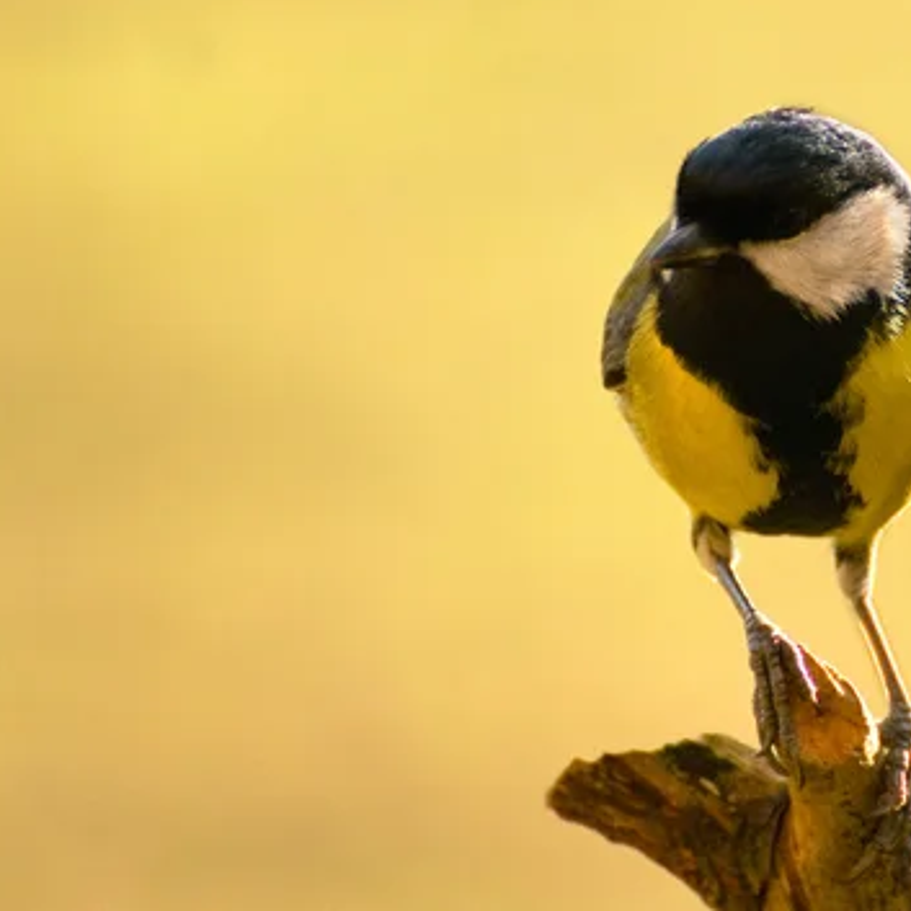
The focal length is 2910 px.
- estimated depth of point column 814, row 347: 30.4 cm
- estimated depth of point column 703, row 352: 30.7 cm
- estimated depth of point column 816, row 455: 31.0 cm
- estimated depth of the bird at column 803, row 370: 30.5 cm
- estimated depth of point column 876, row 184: 30.7 cm
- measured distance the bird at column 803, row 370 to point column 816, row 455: 1.1 cm
